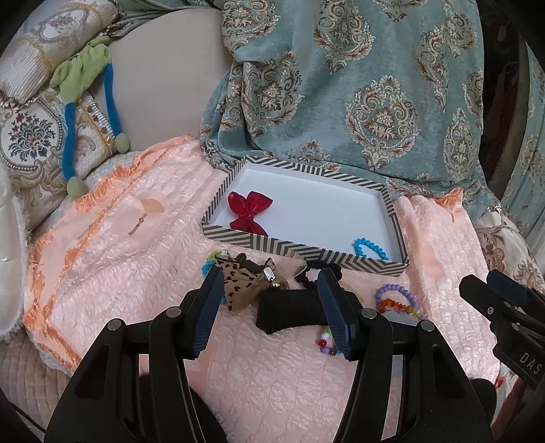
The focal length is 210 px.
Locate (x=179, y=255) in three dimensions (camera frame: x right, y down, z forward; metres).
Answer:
(-0.131, 0.046, 0.284)

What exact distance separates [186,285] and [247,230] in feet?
0.401

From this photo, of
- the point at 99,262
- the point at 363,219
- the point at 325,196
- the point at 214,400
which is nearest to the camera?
the point at 214,400

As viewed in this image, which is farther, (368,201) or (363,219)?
(368,201)

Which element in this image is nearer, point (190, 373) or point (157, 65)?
point (190, 373)

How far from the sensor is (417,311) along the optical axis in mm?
233

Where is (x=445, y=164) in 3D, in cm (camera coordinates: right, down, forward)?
(52.1, -17.4, 44.2)

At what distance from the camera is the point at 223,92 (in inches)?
17.81

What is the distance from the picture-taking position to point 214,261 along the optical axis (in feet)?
0.883

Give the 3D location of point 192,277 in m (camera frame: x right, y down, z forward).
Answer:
(-0.105, 0.074, 0.267)

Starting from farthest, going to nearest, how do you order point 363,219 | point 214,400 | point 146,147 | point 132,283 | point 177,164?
point 146,147 → point 177,164 → point 363,219 → point 132,283 → point 214,400

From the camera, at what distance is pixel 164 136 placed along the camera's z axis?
60.1cm

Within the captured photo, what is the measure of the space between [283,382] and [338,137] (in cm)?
50.8

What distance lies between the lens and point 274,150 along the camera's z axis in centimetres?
51.2

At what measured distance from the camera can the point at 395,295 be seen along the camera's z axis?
0.870ft

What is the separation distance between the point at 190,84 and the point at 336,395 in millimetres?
743

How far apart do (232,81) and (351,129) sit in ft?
1.044

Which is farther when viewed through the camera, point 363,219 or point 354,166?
point 354,166

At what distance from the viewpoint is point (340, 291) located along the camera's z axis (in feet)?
0.297

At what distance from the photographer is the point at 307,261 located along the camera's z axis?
0.294 m

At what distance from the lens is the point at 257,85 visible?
0.432 m

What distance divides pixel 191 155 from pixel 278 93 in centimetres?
27.6

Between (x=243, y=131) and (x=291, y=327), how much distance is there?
46.1 centimetres
